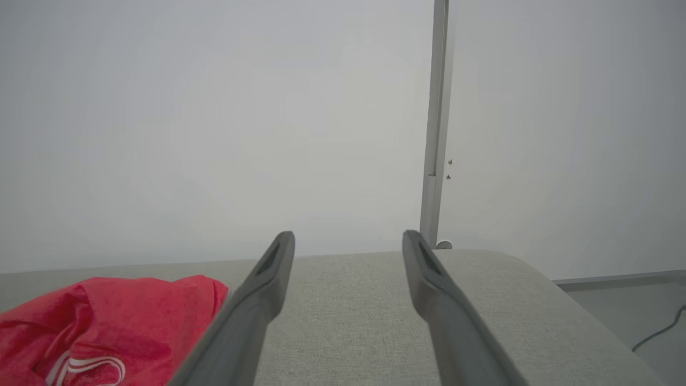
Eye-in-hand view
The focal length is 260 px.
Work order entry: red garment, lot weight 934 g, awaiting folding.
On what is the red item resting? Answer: The red item is resting on a grey surface with a rounded corner.
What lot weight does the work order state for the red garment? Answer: 934 g
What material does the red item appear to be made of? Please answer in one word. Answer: Fabric
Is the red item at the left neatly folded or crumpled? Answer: The red item is crumpled.
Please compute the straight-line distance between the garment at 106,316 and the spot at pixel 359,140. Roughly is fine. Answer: 485 mm.
